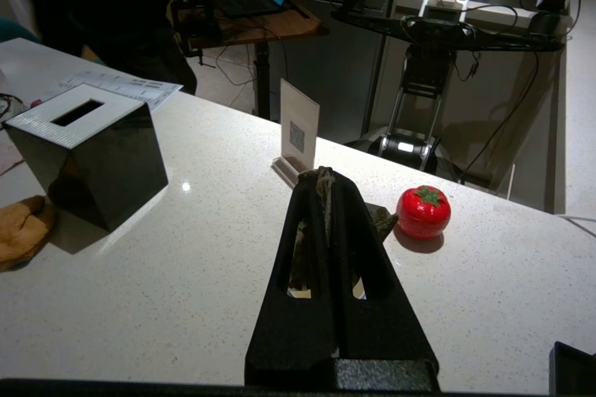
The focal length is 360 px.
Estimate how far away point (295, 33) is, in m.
1.25
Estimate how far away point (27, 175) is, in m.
0.62
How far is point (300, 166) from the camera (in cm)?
62.7
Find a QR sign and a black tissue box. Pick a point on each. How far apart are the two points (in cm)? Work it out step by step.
QR sign: pixel (297, 134), depth ≈ 59.2 cm
Black tissue box: pixel (84, 137), depth ≈ 45.2 cm
Offset across the image ≈ 27.5 cm
Depth offset = 59.2 - 45.2 = 14.0 cm
Distance = sqrt(offset across the image^2 + depth offset^2) = sqrt(27.5^2 + 14.0^2) = 30.9 cm
